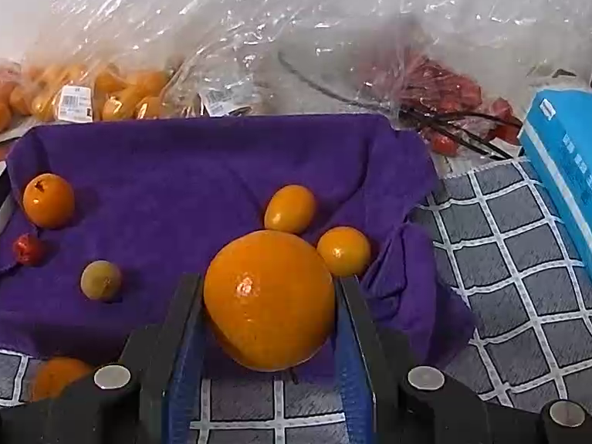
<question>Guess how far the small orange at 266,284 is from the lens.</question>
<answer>about 10.1 centimetres</answer>
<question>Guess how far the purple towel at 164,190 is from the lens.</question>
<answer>about 37.9 centimetres</answer>
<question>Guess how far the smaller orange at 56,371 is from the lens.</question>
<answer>about 23.2 centimetres</answer>
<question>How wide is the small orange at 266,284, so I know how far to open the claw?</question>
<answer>about 2.9 centimetres</answer>
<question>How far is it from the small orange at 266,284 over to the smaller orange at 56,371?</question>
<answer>about 19.9 centimetres</answer>
